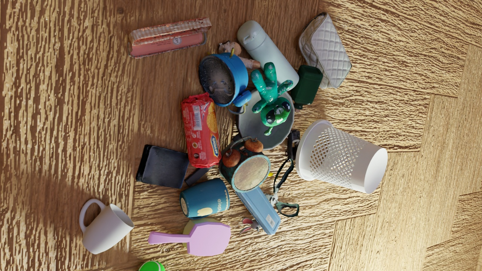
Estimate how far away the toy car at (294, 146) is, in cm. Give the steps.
Endpoints: (294, 129), (291, 160)
Real span ≈ 9.2 cm
Span in the image = √((294 - 291)² + (160 - 129)²) = 31 px
Focal length ≈ 350 px
Depth = focal length · real span / span in the image = 350 · 9.2 / 31 = 103.9 cm
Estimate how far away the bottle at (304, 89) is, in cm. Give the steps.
Endpoints: (313, 66), (297, 109)
Real span ≈ 12.8 cm
Span in the image = √((313 - 297)² + (109 - 66)²) = 46 px
Depth = focal length · real span / span in the image = 350 · 12.8 / 46 = 97.4 cm
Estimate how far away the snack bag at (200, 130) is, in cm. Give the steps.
Endpoints: (196, 95), (206, 167)
Real span ≈ 17.0 cm
Span in the image = √((206 - 196)² + (167 - 95)²) = 73 px
Depth = focal length · real span / span in the image = 350 · 17.0 / 73 = 81.5 cm
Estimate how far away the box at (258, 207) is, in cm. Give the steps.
Endpoints: (243, 192), (274, 234)
Real span ≈ 14.6 cm
Span in the image = √((274 - 243)² + (234 - 192)²) = 52 px
Depth = focal length · real span / span in the image = 350 · 14.6 / 52 = 98.3 cm
